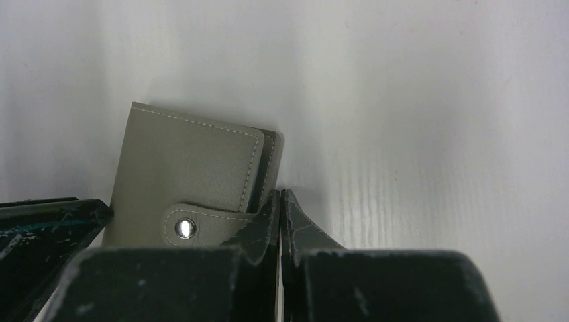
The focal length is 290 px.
What's the camera depth reading for the spot at (231, 190)? It's roughly 13.5 cm from the lens.
From the camera's point of view, how much farther is the spot at (84, 77) than the spot at (260, 174)? 2.4 cm, approximately.
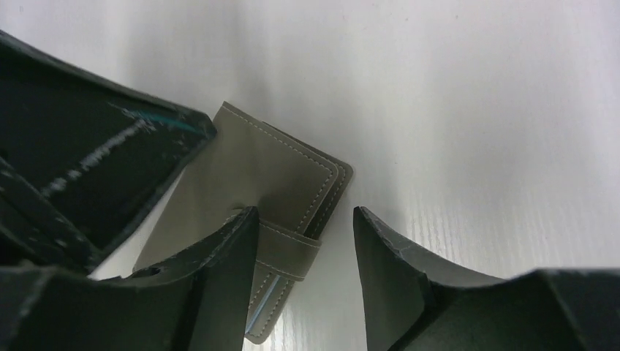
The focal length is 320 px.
What's the camera depth reading for the spot at (103, 145)? It's roughly 10.2 cm from the lens.
From the camera's point of view, how much farther is the spot at (321, 80) than the spot at (134, 182)? 6.6 cm, approximately.
